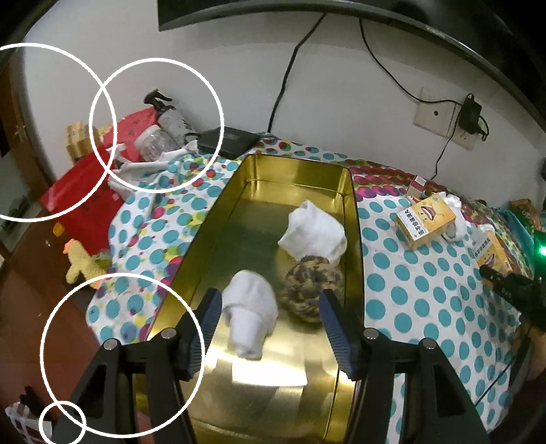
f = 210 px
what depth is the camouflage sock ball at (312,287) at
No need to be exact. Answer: around 16 cm
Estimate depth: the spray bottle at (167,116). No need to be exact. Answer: around 39 cm
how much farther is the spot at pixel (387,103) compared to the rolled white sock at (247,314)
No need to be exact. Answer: around 15 cm
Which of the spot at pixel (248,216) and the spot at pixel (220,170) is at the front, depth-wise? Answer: the spot at pixel (248,216)
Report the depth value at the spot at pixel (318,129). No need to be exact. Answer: around 40 cm
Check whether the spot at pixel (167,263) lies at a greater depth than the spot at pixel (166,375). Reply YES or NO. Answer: YES
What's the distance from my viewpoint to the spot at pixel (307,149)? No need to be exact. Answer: around 42 cm
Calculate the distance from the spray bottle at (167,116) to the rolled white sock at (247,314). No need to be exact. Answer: around 47 cm
